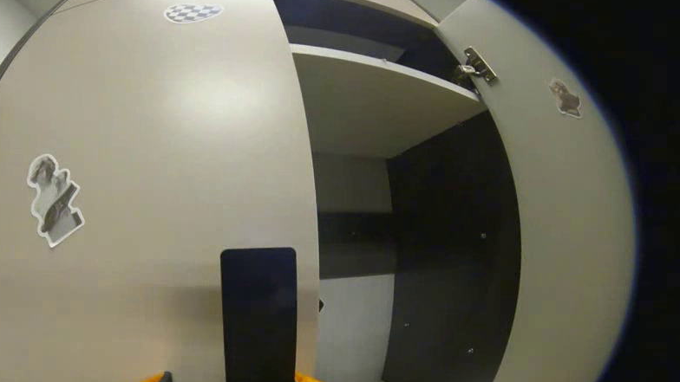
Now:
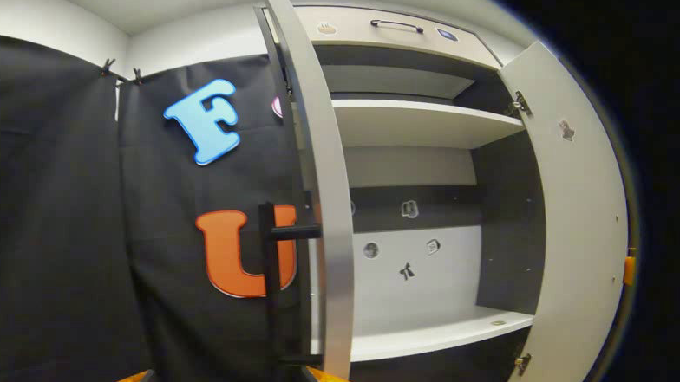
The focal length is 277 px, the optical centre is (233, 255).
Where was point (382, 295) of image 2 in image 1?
hidden
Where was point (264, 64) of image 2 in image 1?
hidden
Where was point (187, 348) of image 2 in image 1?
out of view
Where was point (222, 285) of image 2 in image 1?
hidden
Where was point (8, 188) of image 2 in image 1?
out of view
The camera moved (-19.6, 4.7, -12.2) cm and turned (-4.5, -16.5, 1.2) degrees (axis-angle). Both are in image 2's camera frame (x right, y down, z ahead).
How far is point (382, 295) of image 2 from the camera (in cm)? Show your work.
In image 1: hidden, so can't triangulate
Depth ≈ 53.7 cm
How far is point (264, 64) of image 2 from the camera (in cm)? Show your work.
In image 1: hidden, so can't triangulate
Depth ≈ 66.1 cm
